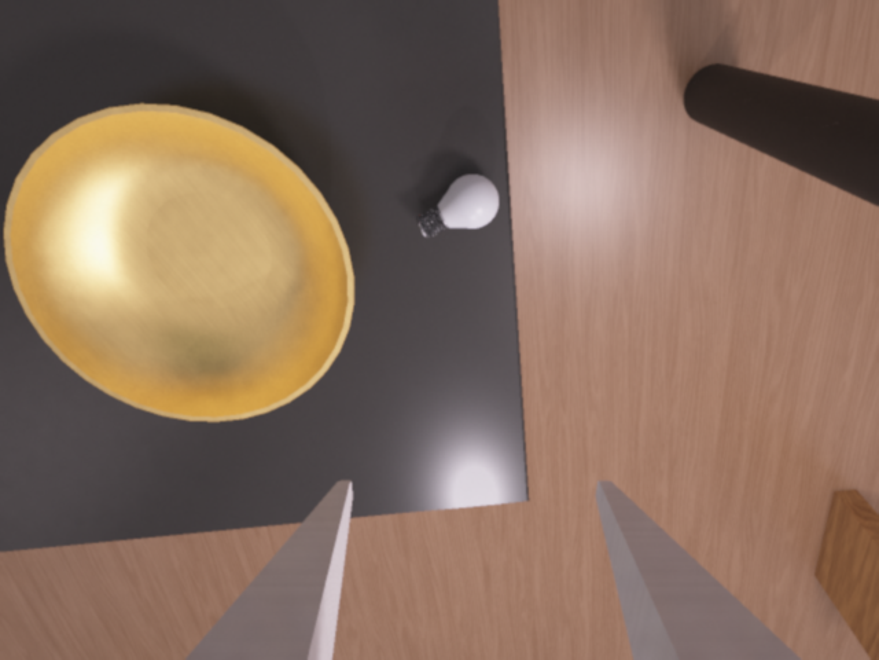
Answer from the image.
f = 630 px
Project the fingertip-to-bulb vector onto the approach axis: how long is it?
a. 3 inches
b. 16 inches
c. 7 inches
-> c. 7 inches
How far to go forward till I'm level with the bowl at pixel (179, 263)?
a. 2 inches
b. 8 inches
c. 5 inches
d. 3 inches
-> b. 8 inches
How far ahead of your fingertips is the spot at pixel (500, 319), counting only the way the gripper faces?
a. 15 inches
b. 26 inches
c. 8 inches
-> c. 8 inches
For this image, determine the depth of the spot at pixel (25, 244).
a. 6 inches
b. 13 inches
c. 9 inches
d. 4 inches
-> b. 13 inches
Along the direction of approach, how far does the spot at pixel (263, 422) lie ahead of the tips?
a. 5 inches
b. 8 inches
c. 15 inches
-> b. 8 inches
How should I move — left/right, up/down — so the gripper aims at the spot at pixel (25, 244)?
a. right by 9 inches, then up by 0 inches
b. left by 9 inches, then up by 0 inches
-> b. left by 9 inches, then up by 0 inches
